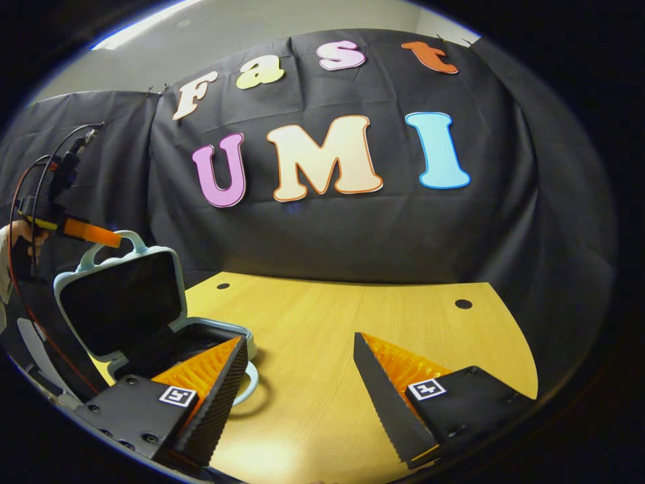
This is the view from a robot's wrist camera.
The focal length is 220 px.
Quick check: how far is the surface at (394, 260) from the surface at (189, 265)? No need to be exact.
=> 96 cm.
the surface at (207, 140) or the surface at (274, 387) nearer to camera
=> The surface at (274, 387).
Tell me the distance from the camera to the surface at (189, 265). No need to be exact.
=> 94 cm.
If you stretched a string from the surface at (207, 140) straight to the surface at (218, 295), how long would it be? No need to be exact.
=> 76 cm.
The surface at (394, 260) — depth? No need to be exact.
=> 71 cm.
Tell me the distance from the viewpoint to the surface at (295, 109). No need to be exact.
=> 66 cm.
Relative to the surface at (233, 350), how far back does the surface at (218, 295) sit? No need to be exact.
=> 58 cm.
